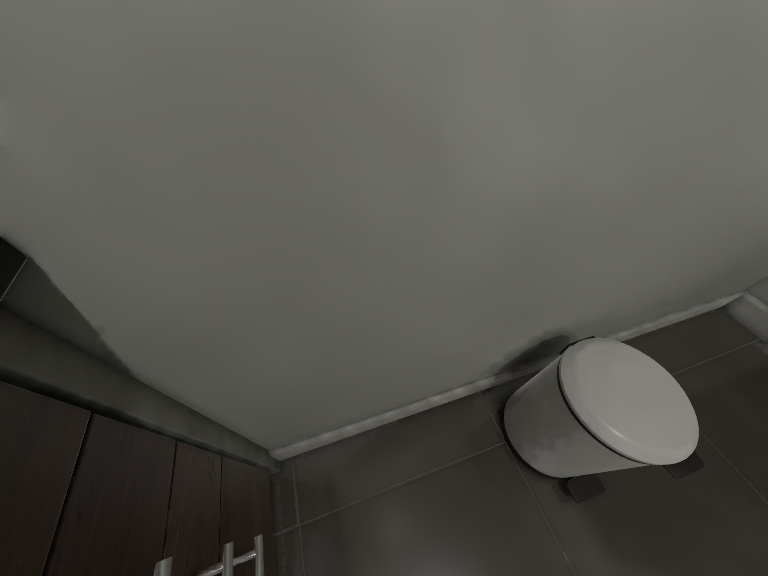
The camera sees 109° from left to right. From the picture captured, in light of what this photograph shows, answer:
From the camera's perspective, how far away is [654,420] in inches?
19.86

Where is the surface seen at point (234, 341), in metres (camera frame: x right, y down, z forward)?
(-0.170, 0.061, 0.314)

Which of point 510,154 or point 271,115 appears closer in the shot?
point 271,115

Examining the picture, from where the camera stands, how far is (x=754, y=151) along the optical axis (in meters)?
0.353

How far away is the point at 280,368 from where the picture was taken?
1.299 feet

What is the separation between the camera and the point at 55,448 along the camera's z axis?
21.5 cm

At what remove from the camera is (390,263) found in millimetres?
296

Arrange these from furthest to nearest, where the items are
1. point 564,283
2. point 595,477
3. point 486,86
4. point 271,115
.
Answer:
point 595,477
point 564,283
point 486,86
point 271,115

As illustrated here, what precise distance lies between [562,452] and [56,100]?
87.5cm

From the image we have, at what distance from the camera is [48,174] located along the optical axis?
0.149 metres

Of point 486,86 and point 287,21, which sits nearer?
point 287,21

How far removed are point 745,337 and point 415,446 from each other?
1.369 m

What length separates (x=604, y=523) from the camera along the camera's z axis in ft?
2.335

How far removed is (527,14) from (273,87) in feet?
0.506

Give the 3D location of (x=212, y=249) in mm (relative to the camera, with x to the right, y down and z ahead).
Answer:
(-134, -30, 216)

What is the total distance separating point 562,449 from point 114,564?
74.8cm

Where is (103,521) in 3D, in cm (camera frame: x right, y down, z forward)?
(-24.3, 20.3, 23.9)

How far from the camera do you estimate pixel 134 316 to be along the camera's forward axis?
24.2 cm

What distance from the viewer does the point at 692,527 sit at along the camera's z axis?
28.04 inches

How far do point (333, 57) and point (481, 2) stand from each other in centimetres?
8.7

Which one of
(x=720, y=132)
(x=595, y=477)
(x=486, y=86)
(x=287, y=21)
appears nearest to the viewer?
(x=287, y=21)

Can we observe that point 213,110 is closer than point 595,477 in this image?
Yes

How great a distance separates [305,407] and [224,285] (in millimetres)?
388
